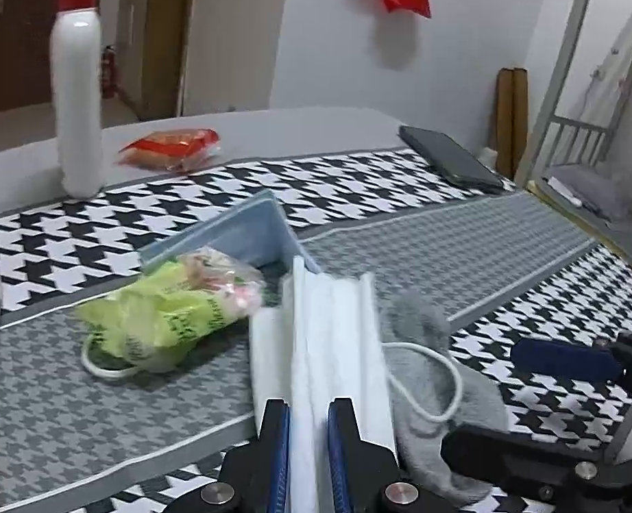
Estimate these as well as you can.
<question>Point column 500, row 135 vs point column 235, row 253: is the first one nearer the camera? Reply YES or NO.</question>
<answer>NO</answer>
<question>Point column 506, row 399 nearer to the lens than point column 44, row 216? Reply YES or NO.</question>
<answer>YES</answer>
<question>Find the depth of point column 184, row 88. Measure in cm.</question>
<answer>Around 195.4 cm</answer>
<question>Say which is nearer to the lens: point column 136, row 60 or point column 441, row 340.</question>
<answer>Point column 441, row 340</answer>
